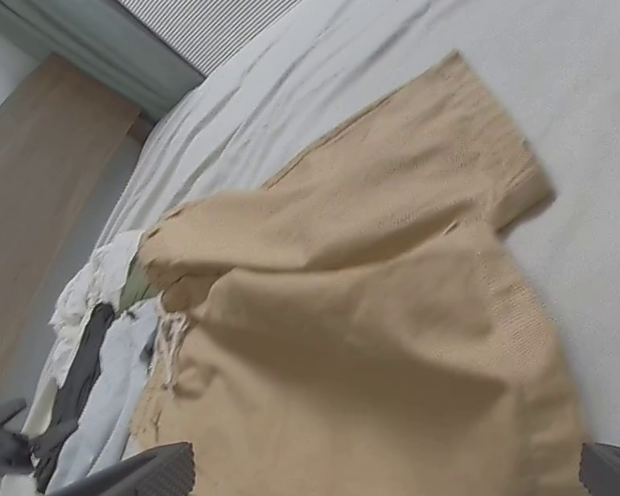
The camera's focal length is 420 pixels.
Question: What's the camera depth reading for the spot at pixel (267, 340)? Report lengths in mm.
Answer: 311 millimeters

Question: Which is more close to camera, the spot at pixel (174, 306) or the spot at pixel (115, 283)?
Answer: the spot at pixel (174, 306)

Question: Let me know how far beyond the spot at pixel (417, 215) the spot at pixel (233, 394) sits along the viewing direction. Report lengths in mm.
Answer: 76 millimeters

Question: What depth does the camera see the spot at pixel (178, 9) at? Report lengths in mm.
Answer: 1270 millimeters

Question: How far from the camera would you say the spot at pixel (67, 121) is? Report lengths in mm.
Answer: 1265 millimeters

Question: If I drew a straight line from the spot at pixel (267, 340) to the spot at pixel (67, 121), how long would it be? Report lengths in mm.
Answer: 1317 millimeters

